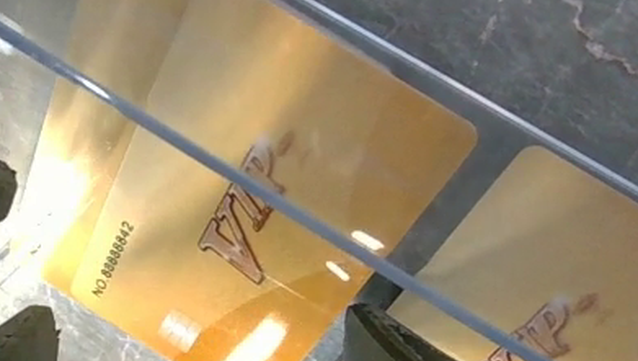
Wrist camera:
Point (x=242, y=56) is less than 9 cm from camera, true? No
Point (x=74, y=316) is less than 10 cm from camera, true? No
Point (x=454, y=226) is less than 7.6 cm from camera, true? No
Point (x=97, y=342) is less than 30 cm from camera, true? Yes
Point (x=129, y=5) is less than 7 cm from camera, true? No
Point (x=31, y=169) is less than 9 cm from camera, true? No
